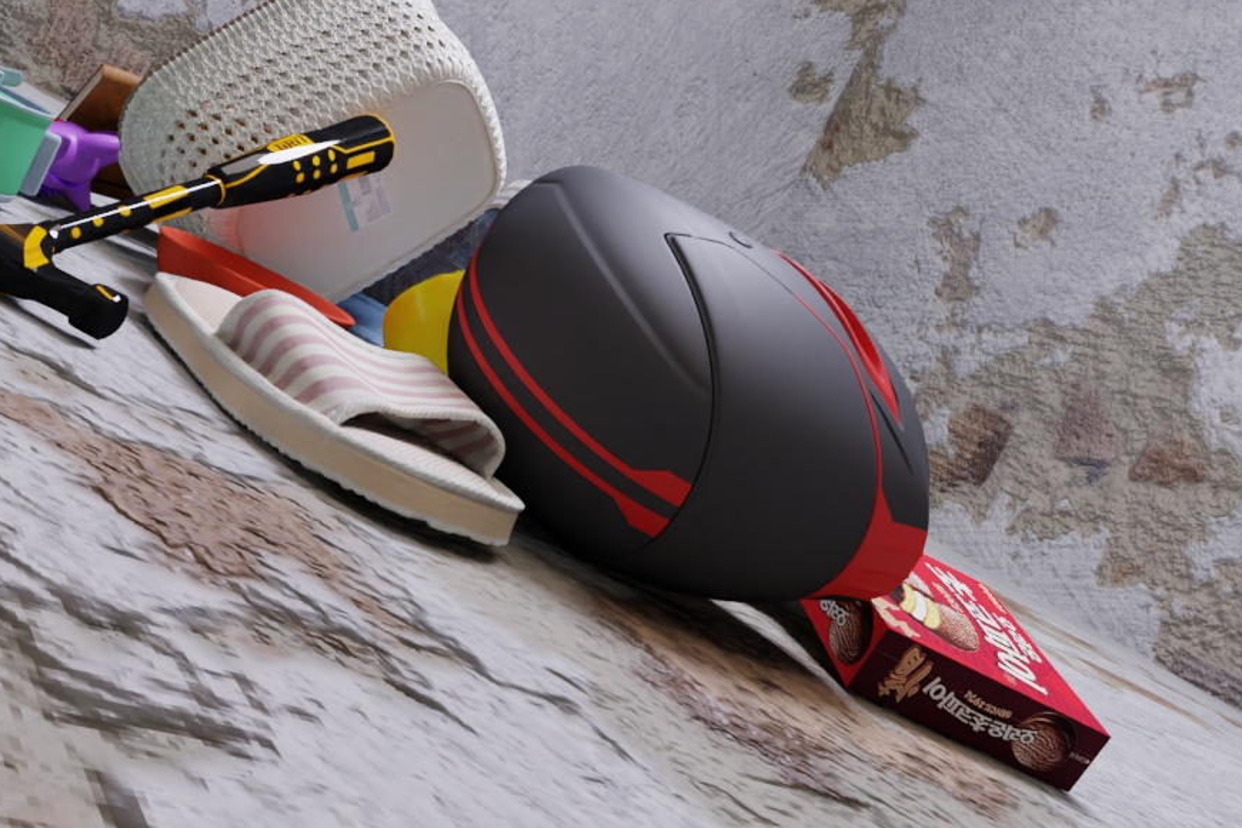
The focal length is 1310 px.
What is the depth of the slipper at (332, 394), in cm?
58.4
